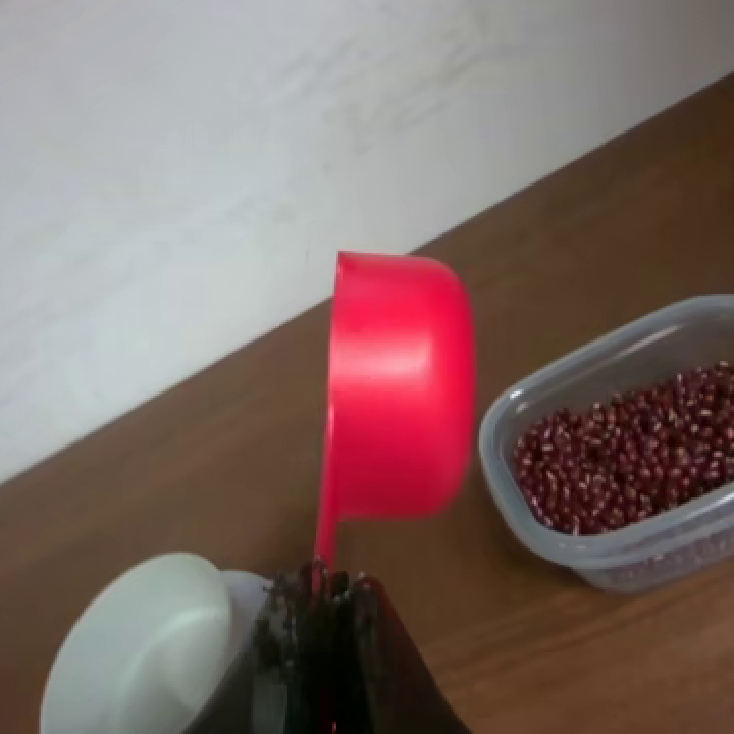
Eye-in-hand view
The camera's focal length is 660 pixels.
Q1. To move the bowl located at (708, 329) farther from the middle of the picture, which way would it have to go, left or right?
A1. Right

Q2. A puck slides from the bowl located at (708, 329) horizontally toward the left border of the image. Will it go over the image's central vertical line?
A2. Yes

